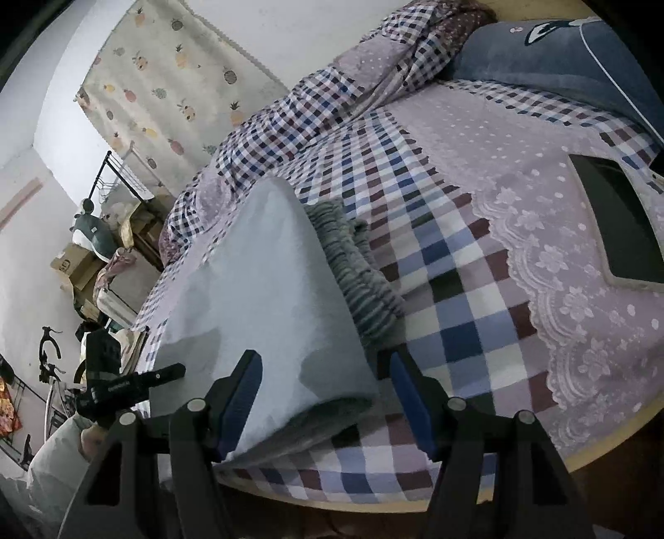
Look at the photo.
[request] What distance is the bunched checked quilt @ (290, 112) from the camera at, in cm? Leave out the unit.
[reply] 81
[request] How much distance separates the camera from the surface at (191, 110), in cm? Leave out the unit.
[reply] 112
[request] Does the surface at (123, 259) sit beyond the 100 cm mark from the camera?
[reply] Yes
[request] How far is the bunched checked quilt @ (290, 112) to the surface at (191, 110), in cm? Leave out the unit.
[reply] 85
